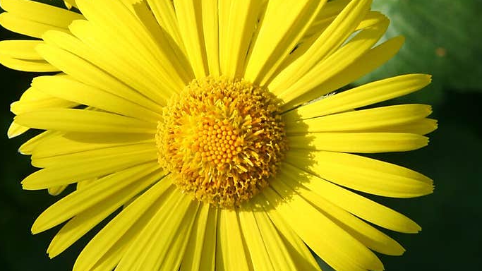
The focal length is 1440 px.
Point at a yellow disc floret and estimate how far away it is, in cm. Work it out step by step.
Position in the image: (221, 139)
Opposite edges: (161, 165), (281, 116)
Apparent size = √((281 − 161)² + (165 − 116)²) = 130 px
True size ≈ 1.9 cm
Distance from the camera = focal length × true size / apparent size = 1440 × 1.9 / 130 = 21.0 cm
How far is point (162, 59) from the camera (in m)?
0.207
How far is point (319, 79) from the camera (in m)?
0.204
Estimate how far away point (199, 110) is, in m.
0.209
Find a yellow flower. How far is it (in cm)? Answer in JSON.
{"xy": [217, 135], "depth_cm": 20.6}
